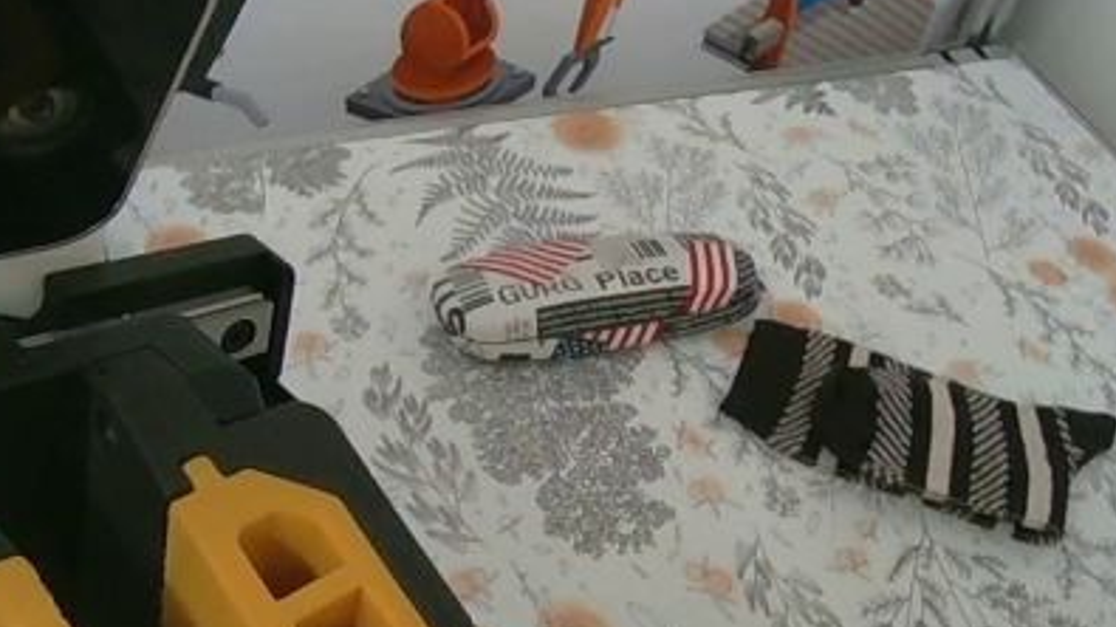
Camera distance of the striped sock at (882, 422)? around 0.525 m
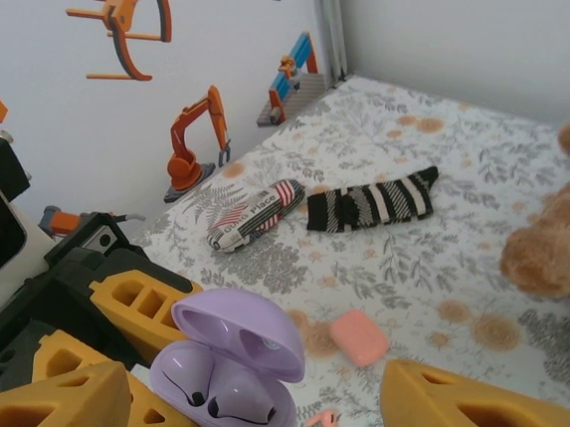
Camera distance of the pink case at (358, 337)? around 0.408 m
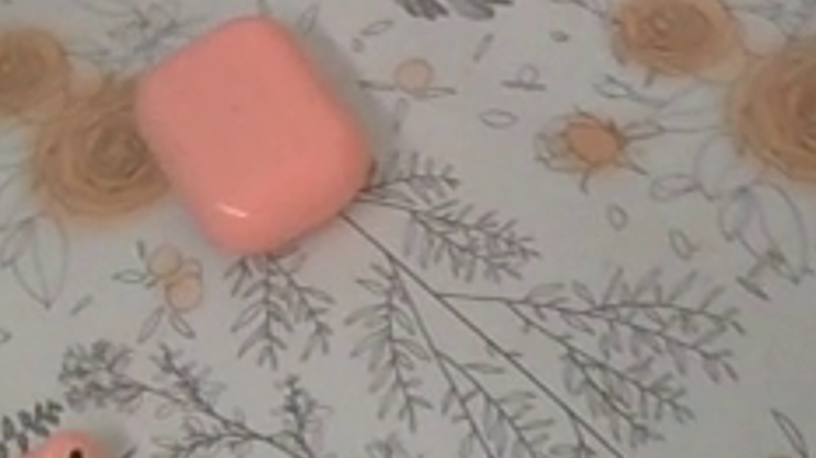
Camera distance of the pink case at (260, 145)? around 0.318 m
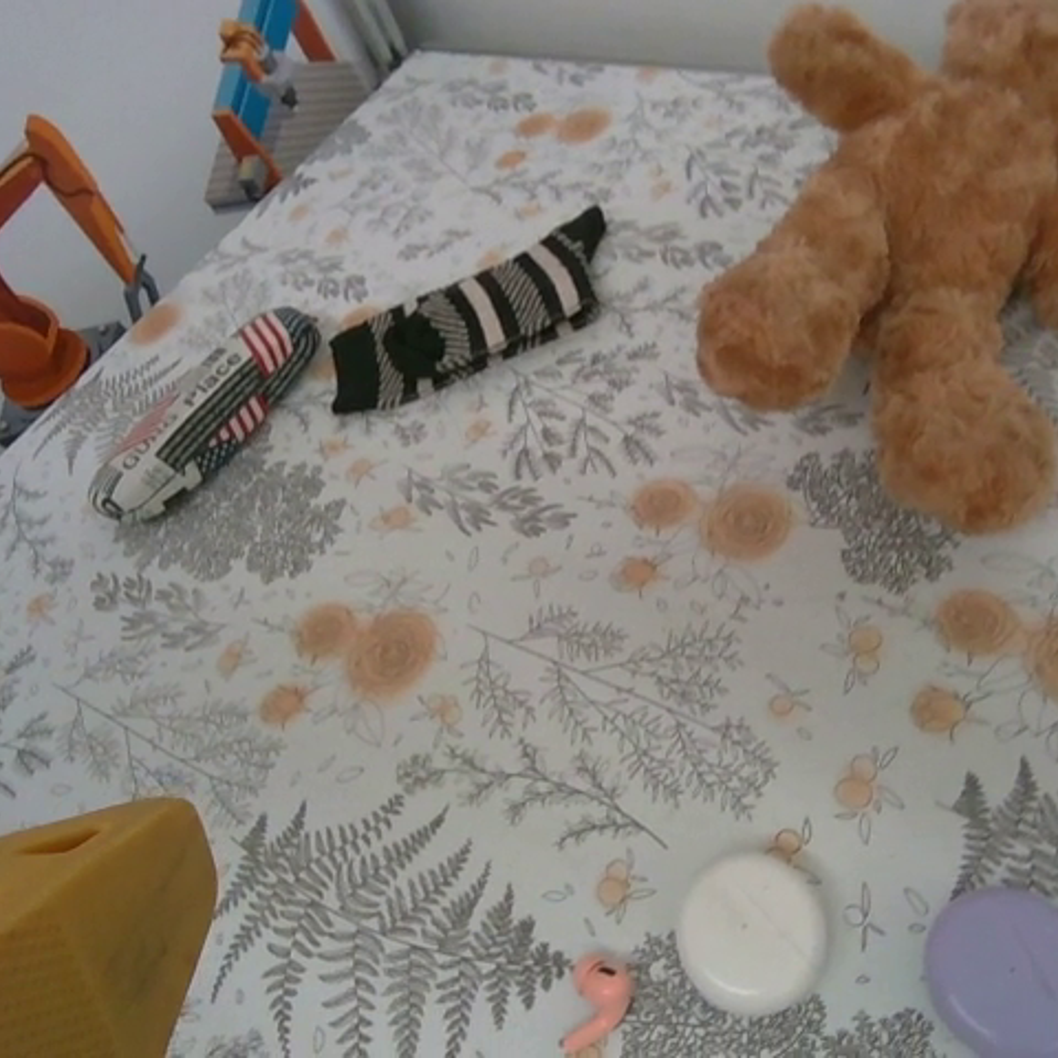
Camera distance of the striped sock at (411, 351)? around 0.497 m
